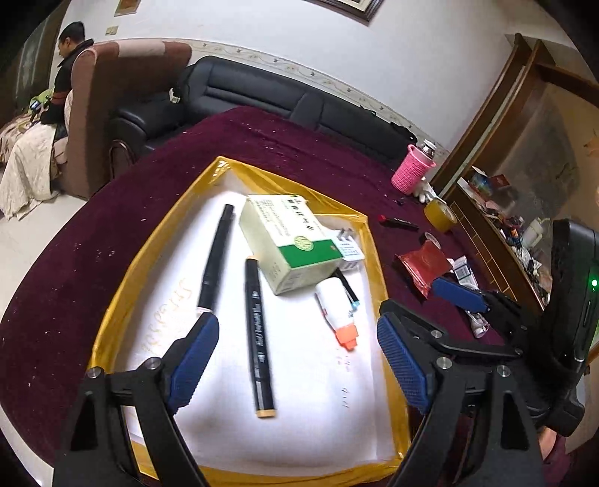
Checking: how far is the point at column 348, row 360 from my camera right now? [inches] Number only. 8
Please give distance of the point at column 282, row 245 from the point at column 318, row 425. [inches] Number only. 6
For the point at column 131, row 130 and the point at column 282, row 245, which is farther from the camera? point at column 131, row 130
